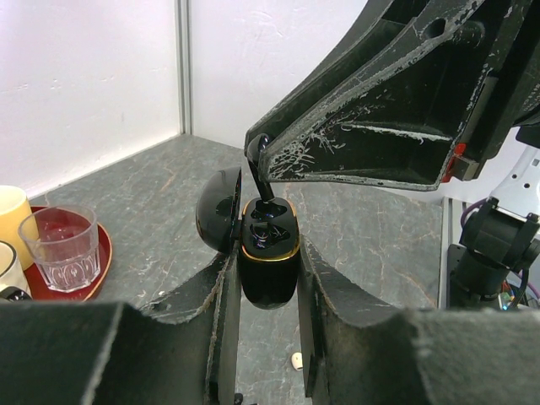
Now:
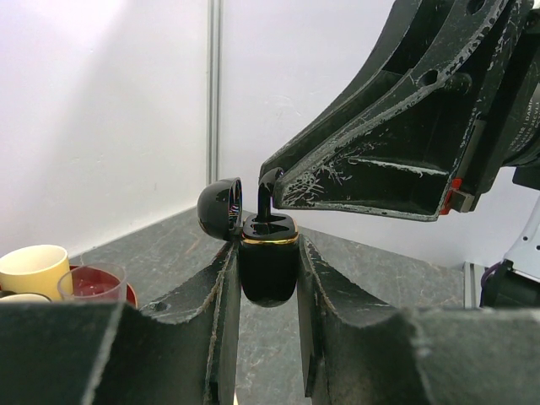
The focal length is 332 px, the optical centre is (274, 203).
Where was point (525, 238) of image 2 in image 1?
[514, 176]
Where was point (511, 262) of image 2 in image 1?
[497, 200]
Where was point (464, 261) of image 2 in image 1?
[443, 196]
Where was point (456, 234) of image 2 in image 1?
hidden
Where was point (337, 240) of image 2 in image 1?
hidden
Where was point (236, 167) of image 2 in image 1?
[212, 96]
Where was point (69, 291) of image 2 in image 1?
[33, 236]
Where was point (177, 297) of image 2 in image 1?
on the gripper
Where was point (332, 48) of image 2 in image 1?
out of view
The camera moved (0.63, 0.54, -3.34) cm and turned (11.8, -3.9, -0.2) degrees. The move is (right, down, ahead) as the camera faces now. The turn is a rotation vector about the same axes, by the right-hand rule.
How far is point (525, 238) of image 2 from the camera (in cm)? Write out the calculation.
Match in image 1: (514, 176)
Lens distortion: small
Corrected for the turn = (514, 176) rotated by (-11.8, 3.9, 0.2) degrees = (552, 246)
Disparity in x = 552 - 525 = 27 px
Pixels from centre = 552 - 274 = 278 px
Depth = (focal length × move right - pixels from centre × move ahead) / disparity = (332 × 0.63 - 278 × (-3.34)) / 27 = (209.16 - (-928.52)) / 27 = 1137.68 / 27 = 42.1 cm
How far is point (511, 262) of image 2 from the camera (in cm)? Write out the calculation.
Match in image 1: (497, 200)
Lens distortion: small
Corrected for the turn = (497, 200) rotated by (-11.8, 3.9, 0.2) degrees = (536, 272)
Disparity in x = 536 - 511 = 25 px
Pixels from centre = 536 - 274 = 262 px
Depth = (focal length × move right - pixels from centre × move ahead) / disparity = (332 × 0.63 - 262 × (-3.34)) / 25 = (209.16 - (-875.08)) / 25 = 1084.24 / 25 = 43.4 cm
